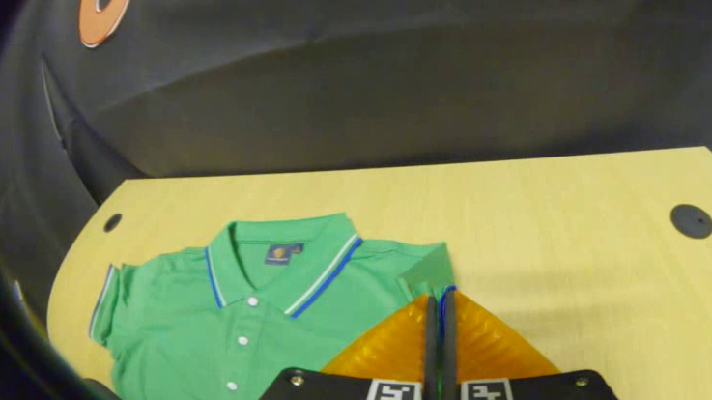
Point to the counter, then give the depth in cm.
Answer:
(592,276), 18.6 cm

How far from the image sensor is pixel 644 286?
0.156m

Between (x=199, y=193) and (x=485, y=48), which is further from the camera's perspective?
(x=199, y=193)

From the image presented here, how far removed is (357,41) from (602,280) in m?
0.331

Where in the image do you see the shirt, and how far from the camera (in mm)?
(205, 333), 229 mm

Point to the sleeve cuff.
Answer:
[104,302]

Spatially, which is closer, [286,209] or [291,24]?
[291,24]

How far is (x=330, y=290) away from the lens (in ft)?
0.819

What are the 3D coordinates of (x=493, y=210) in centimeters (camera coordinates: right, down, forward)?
(12.9, 1.3, 27.5)

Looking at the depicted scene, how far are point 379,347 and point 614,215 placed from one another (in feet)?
0.858

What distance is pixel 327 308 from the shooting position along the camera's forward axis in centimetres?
23.6

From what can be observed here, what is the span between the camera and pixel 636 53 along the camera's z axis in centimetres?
19.2

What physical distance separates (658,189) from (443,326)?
30.5 centimetres

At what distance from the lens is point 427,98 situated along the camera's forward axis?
305 millimetres

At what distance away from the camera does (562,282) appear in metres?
0.193

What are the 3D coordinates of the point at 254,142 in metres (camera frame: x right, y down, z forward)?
(-0.144, -0.084, 0.409)

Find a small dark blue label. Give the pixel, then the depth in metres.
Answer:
(276, 252), 0.303 metres

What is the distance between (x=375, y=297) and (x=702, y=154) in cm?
46.1

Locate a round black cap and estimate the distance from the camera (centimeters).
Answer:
[691, 219], 16.8 centimeters

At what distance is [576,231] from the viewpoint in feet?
0.733

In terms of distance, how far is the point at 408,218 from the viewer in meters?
0.300

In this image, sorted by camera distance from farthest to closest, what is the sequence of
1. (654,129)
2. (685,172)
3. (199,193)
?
(199,193), (654,129), (685,172)
